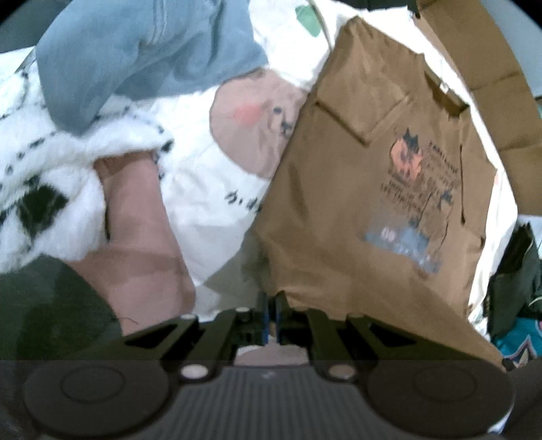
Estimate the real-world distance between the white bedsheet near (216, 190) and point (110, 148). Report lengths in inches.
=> 5.3 in
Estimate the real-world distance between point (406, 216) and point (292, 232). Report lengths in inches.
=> 8.5 in
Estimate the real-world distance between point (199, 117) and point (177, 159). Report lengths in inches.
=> 2.3 in
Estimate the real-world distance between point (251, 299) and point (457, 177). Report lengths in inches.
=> 19.8 in
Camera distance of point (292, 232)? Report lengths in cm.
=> 29.9 cm
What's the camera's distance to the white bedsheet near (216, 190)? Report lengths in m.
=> 0.289 m
